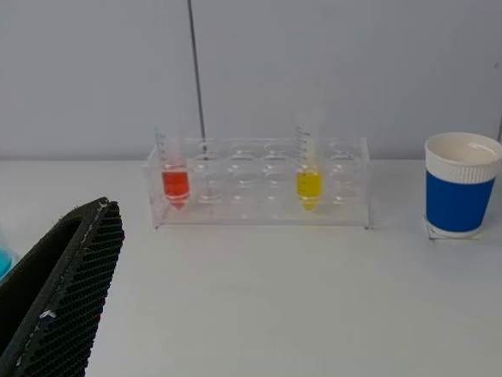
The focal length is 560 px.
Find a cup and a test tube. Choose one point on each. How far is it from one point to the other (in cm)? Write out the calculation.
Cup: pixel (462, 152), depth ≈ 57.3 cm
Test tube: pixel (313, 116), depth ≈ 73.5 cm
Offset across the image ≈ 16.2 cm
Depth offset = 73.5 - 57.3 = 16.2 cm
Straight-line distance = √(offset across the image² + depth offset²) = √(16.2² + 16.2²) = 22.9 cm
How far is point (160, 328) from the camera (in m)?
0.474
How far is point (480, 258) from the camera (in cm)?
54.7
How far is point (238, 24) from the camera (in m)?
0.676
